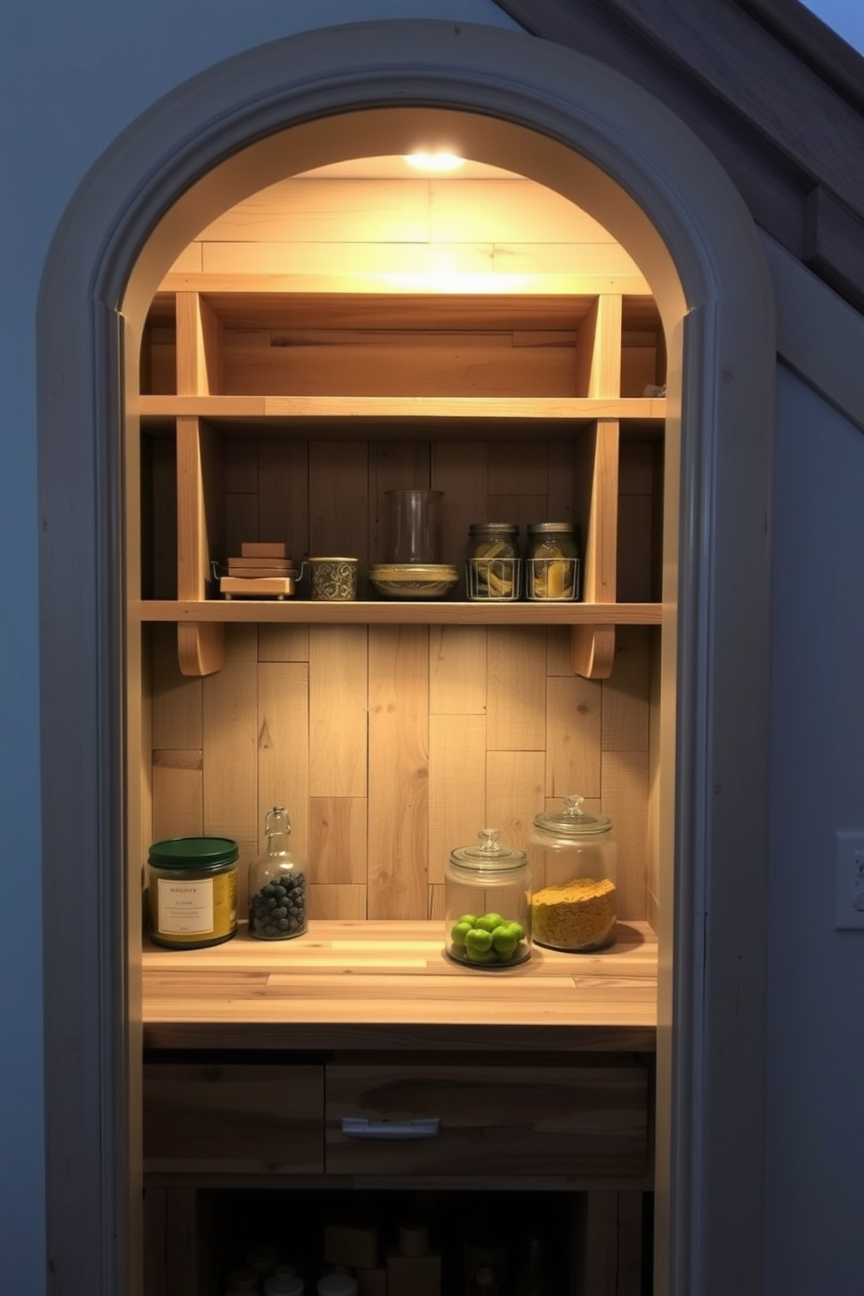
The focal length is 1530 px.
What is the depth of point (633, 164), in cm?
165.8
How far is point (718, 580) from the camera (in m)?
1.658
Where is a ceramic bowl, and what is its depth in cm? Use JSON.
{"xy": [414, 579], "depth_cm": 230.4}
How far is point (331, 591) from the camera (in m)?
2.306
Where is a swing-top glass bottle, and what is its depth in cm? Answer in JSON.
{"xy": [278, 884], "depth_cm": 238.4}
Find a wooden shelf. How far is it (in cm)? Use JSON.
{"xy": [394, 610], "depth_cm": 224.6}
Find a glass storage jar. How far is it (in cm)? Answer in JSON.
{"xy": [573, 879], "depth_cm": 239.5}
